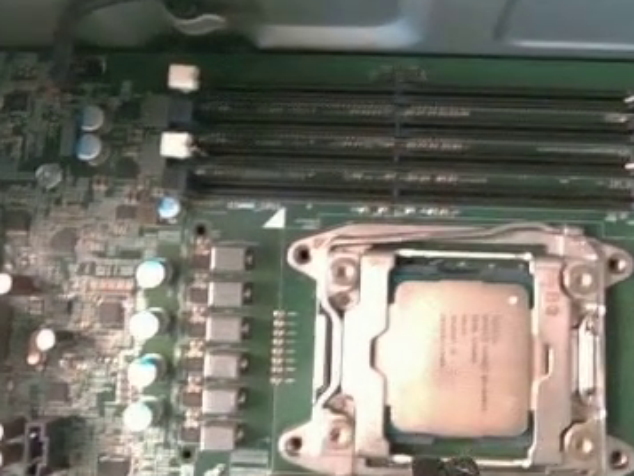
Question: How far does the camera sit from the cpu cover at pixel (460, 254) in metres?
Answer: 0.209 metres

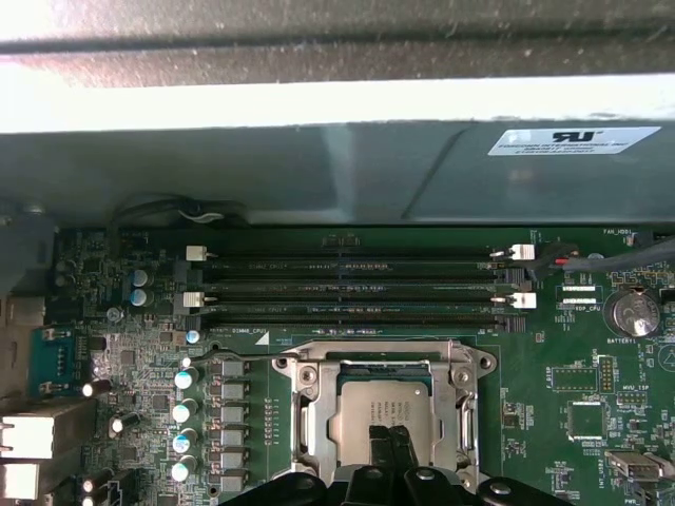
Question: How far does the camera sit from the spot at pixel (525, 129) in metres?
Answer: 0.084 metres

